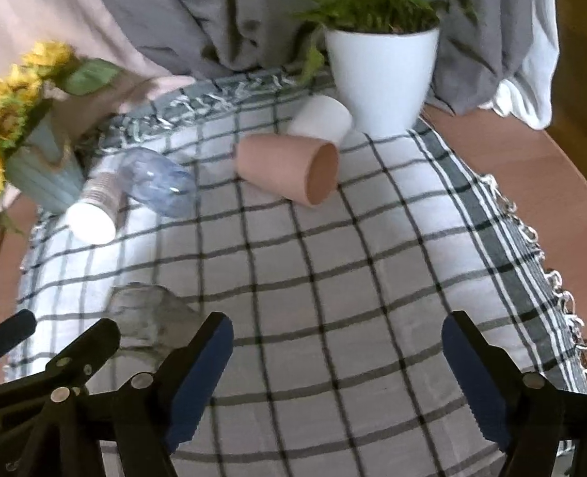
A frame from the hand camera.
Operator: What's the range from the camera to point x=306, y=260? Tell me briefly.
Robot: Depth: 315 mm.
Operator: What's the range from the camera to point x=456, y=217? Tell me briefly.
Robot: Depth: 306 mm.
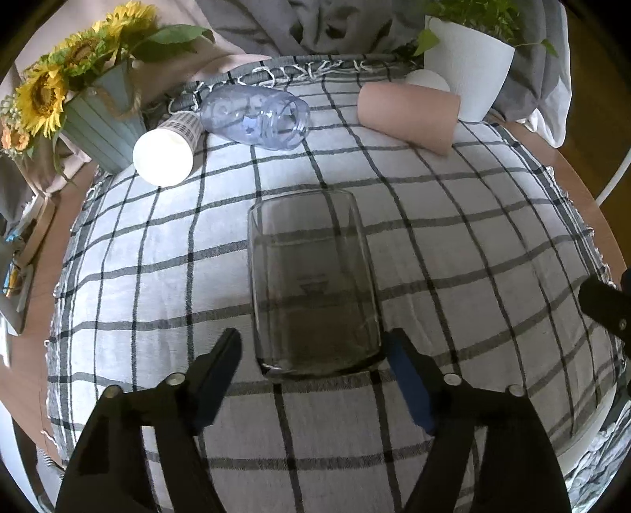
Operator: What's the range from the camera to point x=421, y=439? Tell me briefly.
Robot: Depth: 109 mm.
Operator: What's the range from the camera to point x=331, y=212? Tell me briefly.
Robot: Depth: 189 mm.
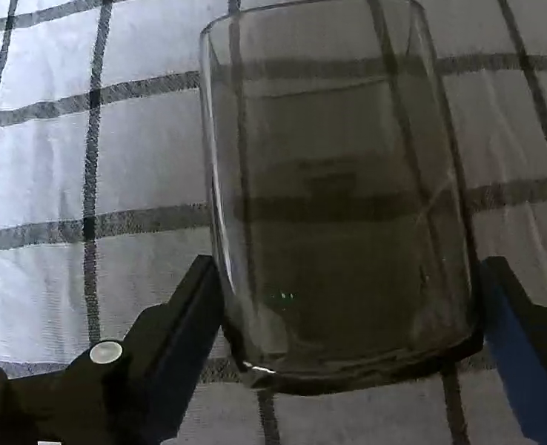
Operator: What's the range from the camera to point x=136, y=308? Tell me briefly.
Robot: Depth: 151 mm.
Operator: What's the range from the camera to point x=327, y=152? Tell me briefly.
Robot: Depth: 152 mm.
